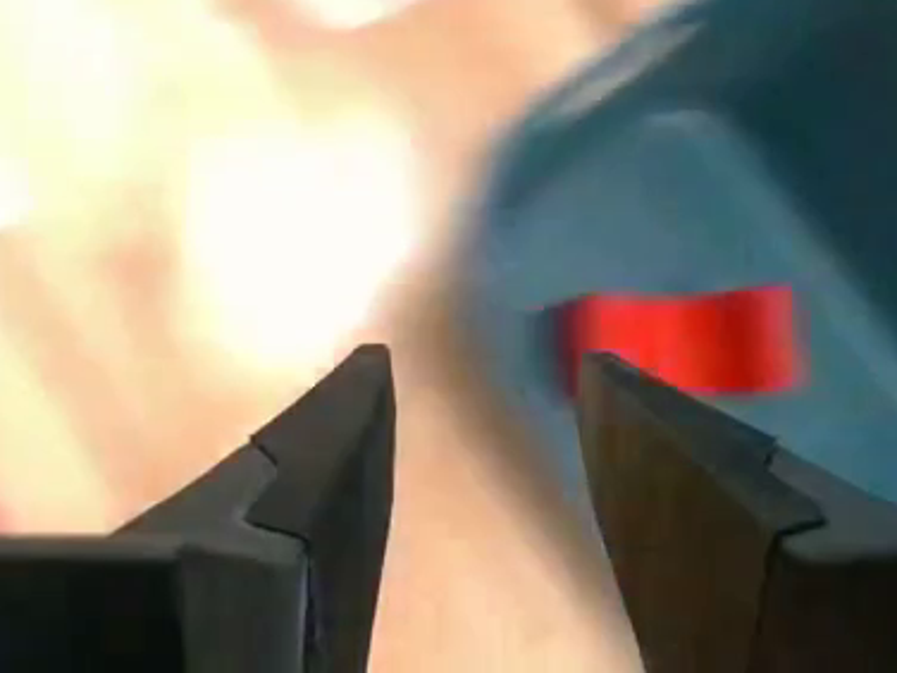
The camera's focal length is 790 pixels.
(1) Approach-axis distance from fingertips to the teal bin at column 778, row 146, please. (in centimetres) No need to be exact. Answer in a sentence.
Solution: Measured along the approach axis, the fingertips are short of the teal bin at column 778, row 146 by 16 centimetres.
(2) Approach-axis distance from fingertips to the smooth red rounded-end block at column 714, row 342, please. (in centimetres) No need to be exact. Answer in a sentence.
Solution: Measured along the approach axis, the fingertips are short of the smooth red rounded-end block at column 714, row 342 by 10 centimetres.
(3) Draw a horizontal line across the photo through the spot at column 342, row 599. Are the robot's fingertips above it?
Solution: Yes.
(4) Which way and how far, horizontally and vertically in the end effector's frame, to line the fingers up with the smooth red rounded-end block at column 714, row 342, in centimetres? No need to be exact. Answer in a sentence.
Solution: To center the smooth red rounded-end block at column 714, row 342 on the tool axis, the gripper moves 7 centimetres to the right and 5 centimetres down.
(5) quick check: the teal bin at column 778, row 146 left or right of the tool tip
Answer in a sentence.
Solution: To line up with the teal bin at column 778, row 146, the gripper must shift right.
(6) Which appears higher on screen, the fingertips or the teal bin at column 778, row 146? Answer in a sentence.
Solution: In the 2D image, the teal bin at column 778, row 146 appears higher than the fingertips.
